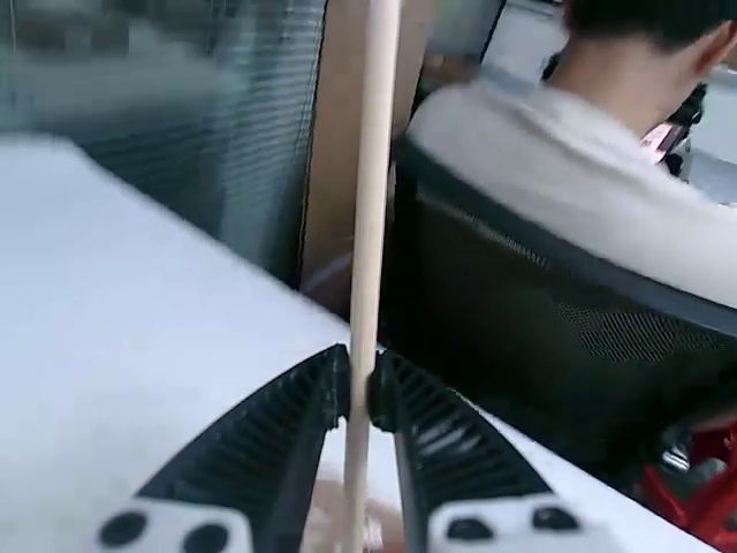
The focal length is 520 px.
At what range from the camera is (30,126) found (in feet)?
2.615

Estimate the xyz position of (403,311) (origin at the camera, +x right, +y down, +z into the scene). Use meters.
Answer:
(0.037, 0.054, 0.800)

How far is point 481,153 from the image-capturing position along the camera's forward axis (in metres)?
0.589

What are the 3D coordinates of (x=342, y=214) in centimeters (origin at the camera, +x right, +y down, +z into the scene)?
(-9.7, -16.2, 135.6)

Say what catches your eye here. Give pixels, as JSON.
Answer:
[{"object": "chopstick", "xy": [374, 173]}]

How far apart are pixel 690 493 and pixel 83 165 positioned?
1421mm

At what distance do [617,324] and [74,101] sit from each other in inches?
33.49

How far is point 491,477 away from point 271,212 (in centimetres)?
120.2

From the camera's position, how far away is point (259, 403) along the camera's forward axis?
0.108 metres

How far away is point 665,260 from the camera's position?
50.2 cm

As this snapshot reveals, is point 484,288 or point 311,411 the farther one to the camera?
point 484,288

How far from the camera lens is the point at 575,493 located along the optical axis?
45.2 cm

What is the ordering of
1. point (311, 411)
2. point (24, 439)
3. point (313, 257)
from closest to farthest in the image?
point (311, 411)
point (24, 439)
point (313, 257)

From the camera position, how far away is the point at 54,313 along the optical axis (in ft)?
1.560

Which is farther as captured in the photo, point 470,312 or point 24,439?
point 470,312

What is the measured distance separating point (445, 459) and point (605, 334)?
54.8cm

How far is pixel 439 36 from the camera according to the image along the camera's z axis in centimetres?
160.7

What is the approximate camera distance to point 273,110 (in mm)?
1117
